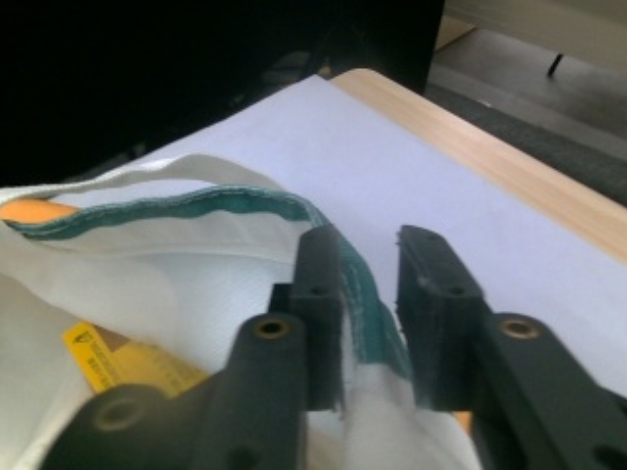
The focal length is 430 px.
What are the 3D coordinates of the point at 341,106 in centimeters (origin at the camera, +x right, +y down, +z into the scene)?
(3.1, -13.7, 45.4)

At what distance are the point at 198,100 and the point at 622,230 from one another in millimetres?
1290

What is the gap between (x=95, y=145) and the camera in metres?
1.19

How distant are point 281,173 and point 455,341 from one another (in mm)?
329

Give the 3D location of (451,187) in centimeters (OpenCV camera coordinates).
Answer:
(11.9, -4.1, 36.3)

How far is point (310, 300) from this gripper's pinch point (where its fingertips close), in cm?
3.7

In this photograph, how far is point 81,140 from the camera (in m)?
1.15

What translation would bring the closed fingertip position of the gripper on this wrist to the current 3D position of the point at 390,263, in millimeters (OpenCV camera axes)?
(45, 13, 206)

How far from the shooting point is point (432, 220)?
34.1cm

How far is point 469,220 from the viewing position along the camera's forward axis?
33.7cm

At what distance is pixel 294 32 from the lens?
151.2 centimetres

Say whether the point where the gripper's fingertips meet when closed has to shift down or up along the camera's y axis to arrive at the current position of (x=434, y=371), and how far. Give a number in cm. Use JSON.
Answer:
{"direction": "down", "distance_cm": 1.7}

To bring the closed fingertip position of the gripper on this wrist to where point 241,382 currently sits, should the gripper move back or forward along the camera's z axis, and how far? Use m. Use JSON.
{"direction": "back", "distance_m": 0.053}

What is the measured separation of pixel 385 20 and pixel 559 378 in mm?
1432

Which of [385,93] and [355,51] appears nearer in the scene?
[385,93]

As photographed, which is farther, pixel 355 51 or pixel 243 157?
pixel 355 51

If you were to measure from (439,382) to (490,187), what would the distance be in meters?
0.31

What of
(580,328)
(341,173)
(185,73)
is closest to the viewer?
(580,328)

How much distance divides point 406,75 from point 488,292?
1225 millimetres

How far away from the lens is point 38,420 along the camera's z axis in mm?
226

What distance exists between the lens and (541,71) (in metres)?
1.59

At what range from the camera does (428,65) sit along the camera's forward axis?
128.9 centimetres

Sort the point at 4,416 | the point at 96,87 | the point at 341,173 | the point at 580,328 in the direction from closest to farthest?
the point at 4,416 < the point at 580,328 < the point at 341,173 < the point at 96,87

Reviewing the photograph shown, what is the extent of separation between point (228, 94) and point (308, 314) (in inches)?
59.30

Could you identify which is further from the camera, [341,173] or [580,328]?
[341,173]

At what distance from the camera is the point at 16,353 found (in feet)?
0.81

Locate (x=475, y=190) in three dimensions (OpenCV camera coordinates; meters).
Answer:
(0.138, -0.038, 0.358)
